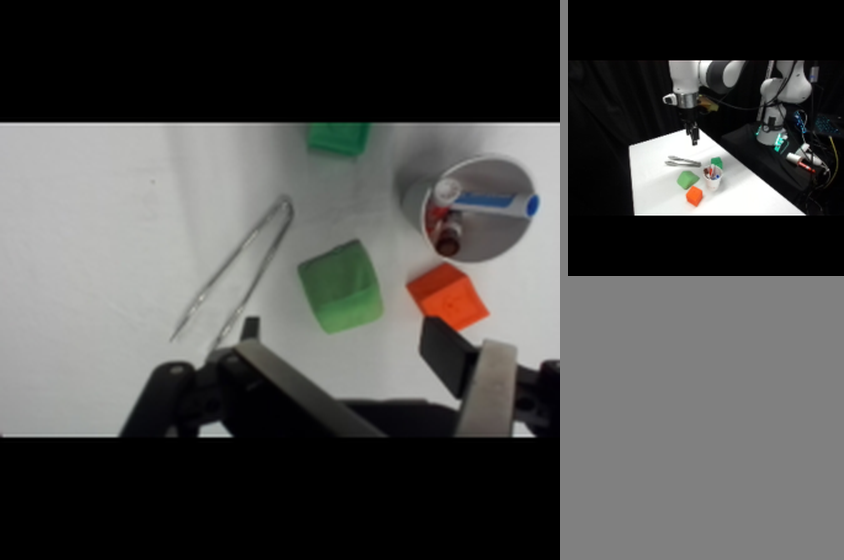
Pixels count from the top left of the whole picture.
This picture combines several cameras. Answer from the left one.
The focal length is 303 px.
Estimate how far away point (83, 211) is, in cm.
38.2
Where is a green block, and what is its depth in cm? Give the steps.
Position in the image: (341, 286)
Edges: (329, 251), (354, 326)
Apparent span = √((354 − 329)² + (326 − 251)²) = 79 px
Real span ≈ 10.1 cm
Depth = focal length × real span ÷ apparent span = 303 × 10.1 ÷ 79 = 38.7 cm
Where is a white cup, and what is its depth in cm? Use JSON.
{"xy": [481, 206], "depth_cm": 27.4}
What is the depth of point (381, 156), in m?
0.345
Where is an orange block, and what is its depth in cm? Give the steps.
Position in the image: (446, 296)
Edges: (430, 269), (463, 328)
Apparent span = √((463 − 430)² + (328 − 269)²) = 68 px
Real span ≈ 7.8 cm
Depth = focal length × real span ÷ apparent span = 303 × 7.8 ÷ 68 = 34.8 cm
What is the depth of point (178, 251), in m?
0.391
